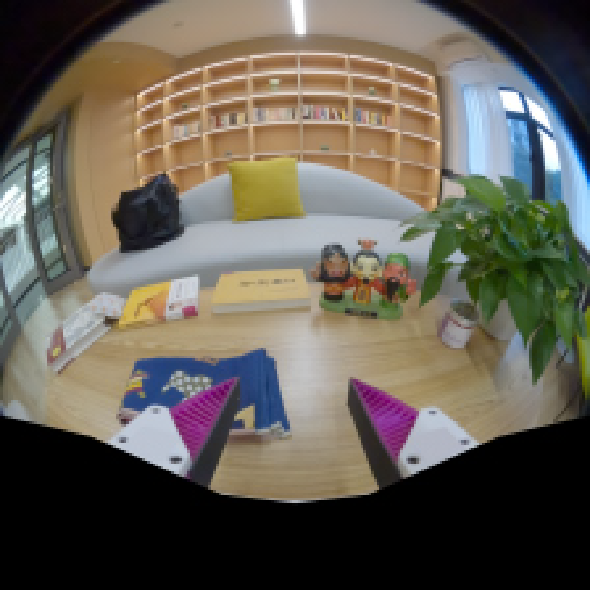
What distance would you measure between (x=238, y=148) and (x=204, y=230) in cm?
186.0

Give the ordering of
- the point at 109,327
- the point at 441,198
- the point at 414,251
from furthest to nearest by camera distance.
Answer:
the point at 441,198, the point at 414,251, the point at 109,327

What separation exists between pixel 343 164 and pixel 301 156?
1.700 feet

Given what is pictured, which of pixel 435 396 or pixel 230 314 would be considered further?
pixel 230 314

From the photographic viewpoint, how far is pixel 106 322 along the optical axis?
404 mm

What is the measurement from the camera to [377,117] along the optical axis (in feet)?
6.593

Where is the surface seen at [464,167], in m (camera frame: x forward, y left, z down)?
(1.790, -1.984, -1.485)

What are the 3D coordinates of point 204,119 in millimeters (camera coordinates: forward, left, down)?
(1919, 1059, -2022)

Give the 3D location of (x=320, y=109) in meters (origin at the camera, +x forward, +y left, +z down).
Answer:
(2.004, -0.285, -2.140)

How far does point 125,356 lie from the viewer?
1.123 ft

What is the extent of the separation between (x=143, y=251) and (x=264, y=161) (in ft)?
2.717

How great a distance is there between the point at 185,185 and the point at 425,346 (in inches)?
122.09

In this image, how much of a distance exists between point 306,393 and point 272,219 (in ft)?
3.548

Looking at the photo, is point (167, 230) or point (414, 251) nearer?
point (414, 251)

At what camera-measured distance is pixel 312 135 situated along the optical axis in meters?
2.222

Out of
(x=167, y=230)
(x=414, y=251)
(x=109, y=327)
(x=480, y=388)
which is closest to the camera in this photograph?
(x=480, y=388)

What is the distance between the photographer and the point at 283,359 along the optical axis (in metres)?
0.361

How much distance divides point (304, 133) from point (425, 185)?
173.1 cm

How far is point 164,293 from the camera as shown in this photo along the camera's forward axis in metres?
0.490

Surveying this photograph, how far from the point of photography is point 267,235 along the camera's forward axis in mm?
1012

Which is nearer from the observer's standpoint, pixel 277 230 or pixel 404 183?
pixel 277 230

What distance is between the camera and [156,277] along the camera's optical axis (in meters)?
0.790

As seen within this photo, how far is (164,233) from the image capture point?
969mm
